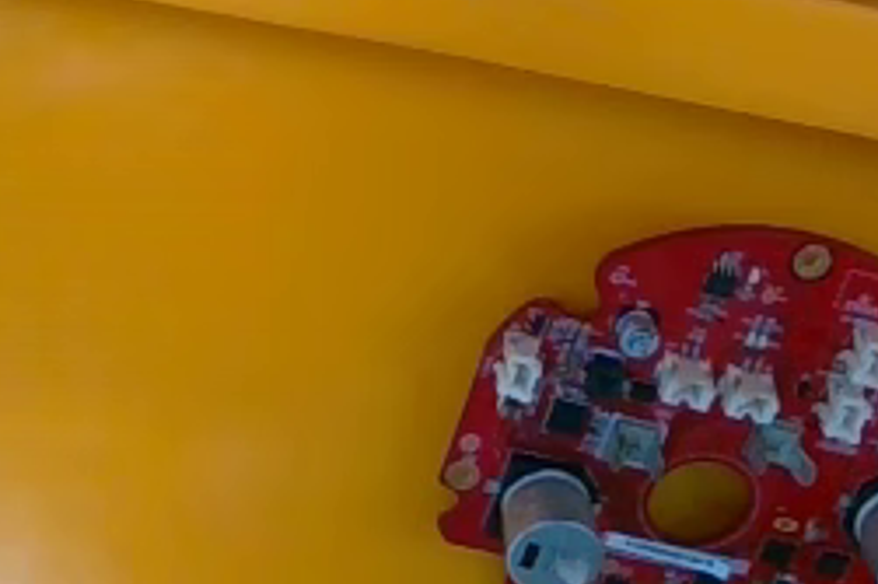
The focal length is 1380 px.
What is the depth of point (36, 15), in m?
0.220
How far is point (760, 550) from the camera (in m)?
0.246
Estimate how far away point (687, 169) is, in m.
0.231
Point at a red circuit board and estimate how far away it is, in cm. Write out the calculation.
Position in the image: (788, 309)
Opposite edges: (483, 354), (855, 497)
Span in pixels = √((855 − 483)² + (497 − 354)²) = 399 px
Actual span ≈ 7.1 cm
Distance = focal length × actual span / span in pixels = 1380 × 7.1 / 399 = 24.6 cm
